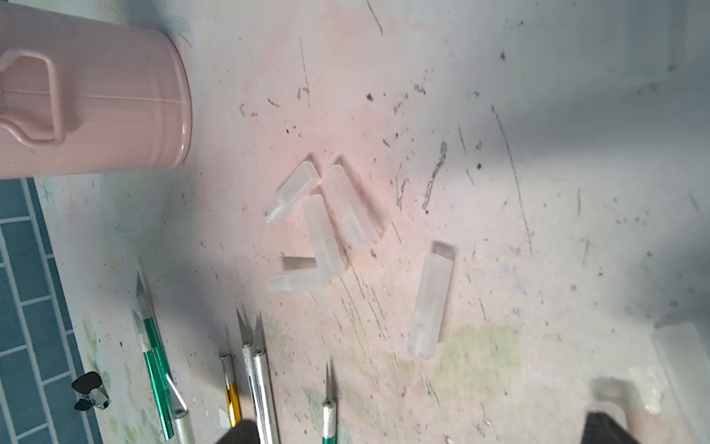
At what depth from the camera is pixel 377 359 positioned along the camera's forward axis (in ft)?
0.626

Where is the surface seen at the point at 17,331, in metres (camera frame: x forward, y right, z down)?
(0.670, -0.520, 0.159)

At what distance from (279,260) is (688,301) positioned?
0.656 feet

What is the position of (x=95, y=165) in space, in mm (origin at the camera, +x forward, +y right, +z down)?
(260, -160, -33)

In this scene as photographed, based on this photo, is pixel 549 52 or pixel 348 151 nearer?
pixel 549 52

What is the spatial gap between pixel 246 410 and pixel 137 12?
0.958 ft

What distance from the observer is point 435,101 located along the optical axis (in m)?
0.142

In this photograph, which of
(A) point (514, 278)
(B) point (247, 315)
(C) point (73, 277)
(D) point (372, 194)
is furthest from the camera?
(C) point (73, 277)

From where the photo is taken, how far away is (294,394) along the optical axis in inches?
9.85

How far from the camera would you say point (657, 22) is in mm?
89

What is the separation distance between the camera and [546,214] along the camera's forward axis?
11.9 centimetres

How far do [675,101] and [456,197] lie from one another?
7.5 cm

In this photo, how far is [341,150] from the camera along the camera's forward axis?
18.2 cm

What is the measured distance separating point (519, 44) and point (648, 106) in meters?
0.044

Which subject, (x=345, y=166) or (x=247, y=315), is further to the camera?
(x=247, y=315)

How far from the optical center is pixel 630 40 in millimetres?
94

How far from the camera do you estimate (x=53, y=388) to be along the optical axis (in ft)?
2.272

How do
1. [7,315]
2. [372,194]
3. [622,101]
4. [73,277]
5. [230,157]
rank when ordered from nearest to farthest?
1. [622,101]
2. [372,194]
3. [230,157]
4. [73,277]
5. [7,315]

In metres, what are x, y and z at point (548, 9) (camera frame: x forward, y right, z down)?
(0.108, 0.061, -0.063)

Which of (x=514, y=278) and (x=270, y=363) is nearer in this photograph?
(x=514, y=278)

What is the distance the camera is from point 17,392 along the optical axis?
2.181 ft

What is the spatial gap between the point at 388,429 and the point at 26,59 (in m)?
0.254

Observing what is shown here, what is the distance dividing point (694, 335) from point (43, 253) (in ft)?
2.809
